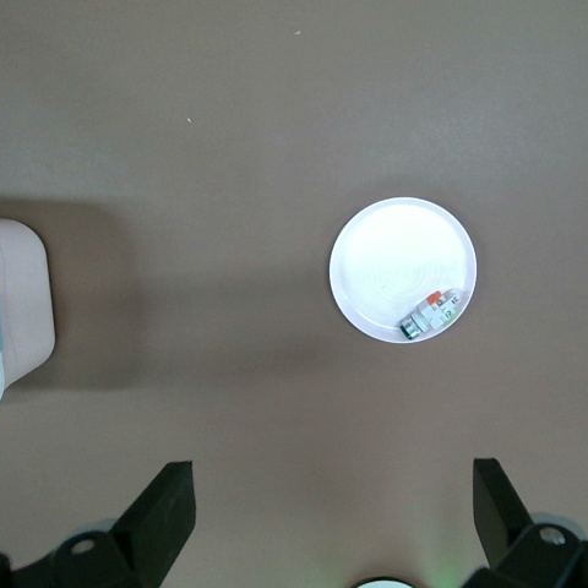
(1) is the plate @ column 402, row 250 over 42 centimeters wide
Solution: No
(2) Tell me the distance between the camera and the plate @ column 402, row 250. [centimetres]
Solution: About 60.6 centimeters from the camera.
